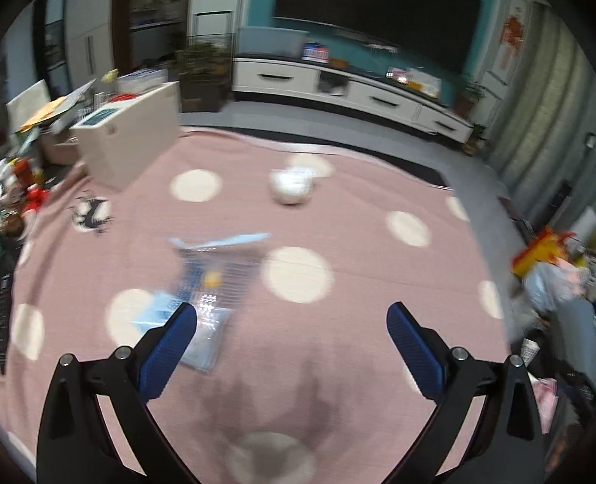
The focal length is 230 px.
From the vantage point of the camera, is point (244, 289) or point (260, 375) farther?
point (244, 289)

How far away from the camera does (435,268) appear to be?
0.922 feet

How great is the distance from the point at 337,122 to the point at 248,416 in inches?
68.84

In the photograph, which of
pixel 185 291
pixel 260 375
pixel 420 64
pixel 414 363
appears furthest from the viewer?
pixel 420 64

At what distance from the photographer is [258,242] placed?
261 mm

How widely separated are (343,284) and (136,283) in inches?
8.82

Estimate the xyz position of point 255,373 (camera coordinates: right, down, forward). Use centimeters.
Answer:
(-3.6, 11.4, 17.8)

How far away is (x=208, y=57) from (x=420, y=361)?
2.03 metres

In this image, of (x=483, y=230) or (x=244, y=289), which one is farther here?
(x=483, y=230)

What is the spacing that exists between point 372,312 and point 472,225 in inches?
50.63

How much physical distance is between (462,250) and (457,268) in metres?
0.05

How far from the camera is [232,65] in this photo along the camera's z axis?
4.248 feet

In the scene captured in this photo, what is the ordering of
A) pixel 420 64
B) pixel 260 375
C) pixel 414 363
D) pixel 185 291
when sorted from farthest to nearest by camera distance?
pixel 420 64, pixel 185 291, pixel 260 375, pixel 414 363

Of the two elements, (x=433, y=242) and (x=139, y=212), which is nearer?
(x=139, y=212)

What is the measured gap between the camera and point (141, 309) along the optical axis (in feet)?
0.62

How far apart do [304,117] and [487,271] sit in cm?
153.6

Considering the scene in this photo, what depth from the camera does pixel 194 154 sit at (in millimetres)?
344

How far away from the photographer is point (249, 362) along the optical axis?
0.18m

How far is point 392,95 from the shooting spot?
1.41 metres

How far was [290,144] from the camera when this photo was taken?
0.40 metres

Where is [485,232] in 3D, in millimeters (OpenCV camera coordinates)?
(1136, -54, 1084)

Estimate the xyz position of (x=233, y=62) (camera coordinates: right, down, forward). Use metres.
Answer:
(-0.452, -1.287, 1.263)

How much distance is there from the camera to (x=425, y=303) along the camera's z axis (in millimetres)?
247
